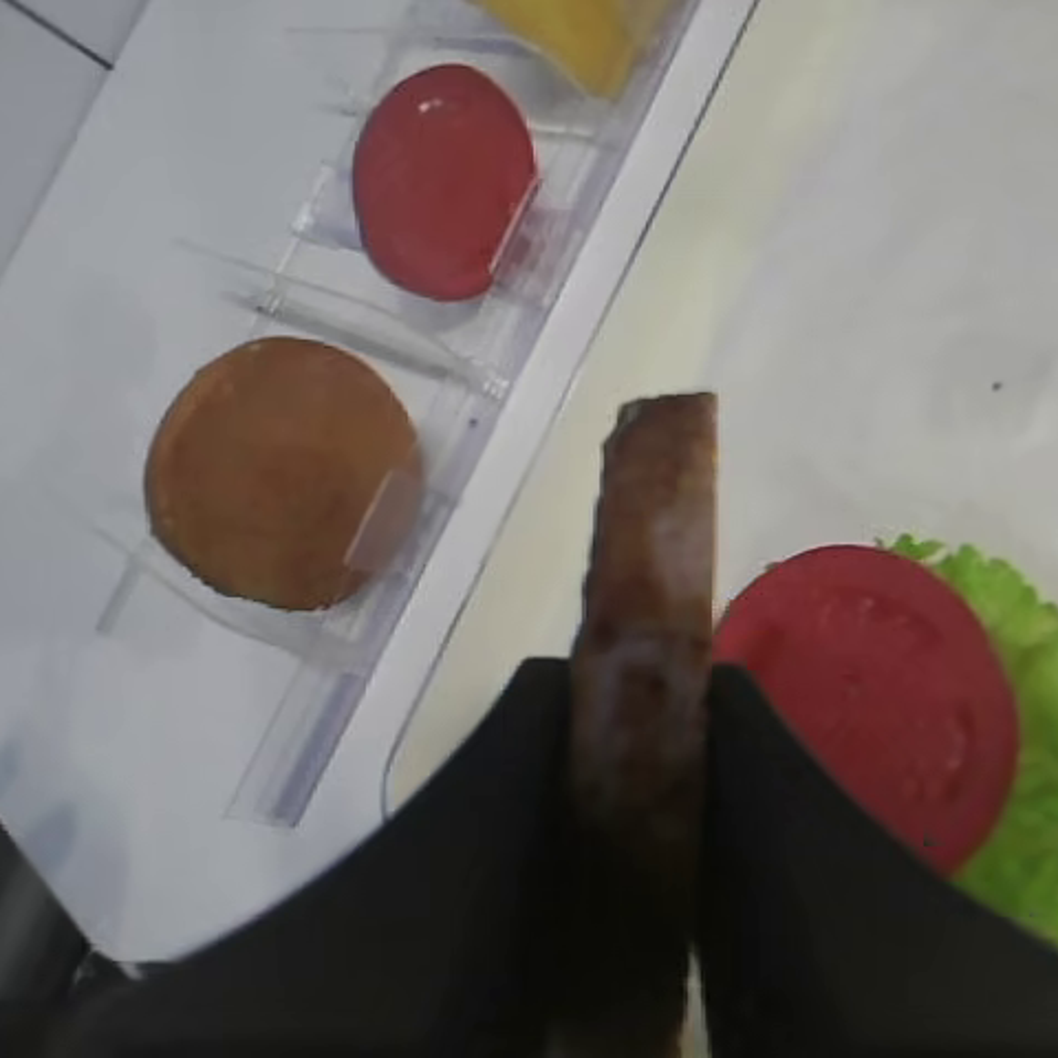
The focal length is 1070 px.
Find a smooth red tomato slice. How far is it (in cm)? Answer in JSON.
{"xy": [873, 660], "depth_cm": 25.9}
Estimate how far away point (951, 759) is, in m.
0.24
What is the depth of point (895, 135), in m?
0.35
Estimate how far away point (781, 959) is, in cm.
6.5
